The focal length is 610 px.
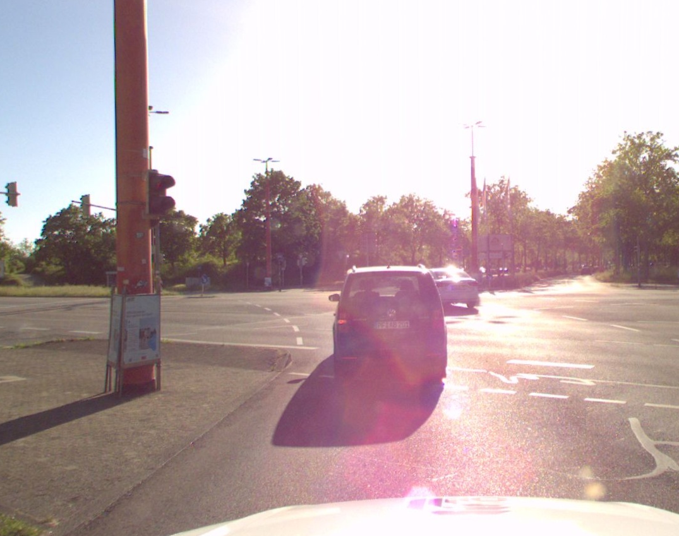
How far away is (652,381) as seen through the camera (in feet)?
24.7

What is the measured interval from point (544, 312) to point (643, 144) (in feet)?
138

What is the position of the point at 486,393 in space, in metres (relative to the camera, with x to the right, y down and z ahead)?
(1.84, 1.52, 7.31)

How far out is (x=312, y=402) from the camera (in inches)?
290

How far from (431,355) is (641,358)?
12.1 feet

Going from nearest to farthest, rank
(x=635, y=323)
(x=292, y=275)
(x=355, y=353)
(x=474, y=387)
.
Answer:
(x=474, y=387), (x=355, y=353), (x=635, y=323), (x=292, y=275)

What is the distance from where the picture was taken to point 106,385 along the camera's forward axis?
8.84 m

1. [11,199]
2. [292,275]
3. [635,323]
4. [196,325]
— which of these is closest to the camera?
[635,323]

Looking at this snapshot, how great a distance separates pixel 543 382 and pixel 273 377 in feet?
12.8

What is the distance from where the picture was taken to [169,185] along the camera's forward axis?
854 centimetres

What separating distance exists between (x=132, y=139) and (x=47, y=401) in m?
3.36

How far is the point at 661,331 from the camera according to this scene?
12.3 m

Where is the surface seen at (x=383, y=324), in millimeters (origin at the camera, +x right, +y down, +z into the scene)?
(680, 779, 8547)

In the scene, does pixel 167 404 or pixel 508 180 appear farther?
pixel 508 180

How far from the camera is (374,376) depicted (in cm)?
892

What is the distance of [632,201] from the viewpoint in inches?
2014

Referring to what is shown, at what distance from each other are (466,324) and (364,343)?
8.09m

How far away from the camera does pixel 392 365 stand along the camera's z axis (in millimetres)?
8435

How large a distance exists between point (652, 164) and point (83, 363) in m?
51.9

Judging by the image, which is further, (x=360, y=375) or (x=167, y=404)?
(x=360, y=375)

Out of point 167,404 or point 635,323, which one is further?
point 635,323

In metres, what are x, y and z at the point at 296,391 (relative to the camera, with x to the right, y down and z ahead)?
(-0.46, 1.56, 8.03)

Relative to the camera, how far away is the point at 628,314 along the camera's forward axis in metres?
16.6
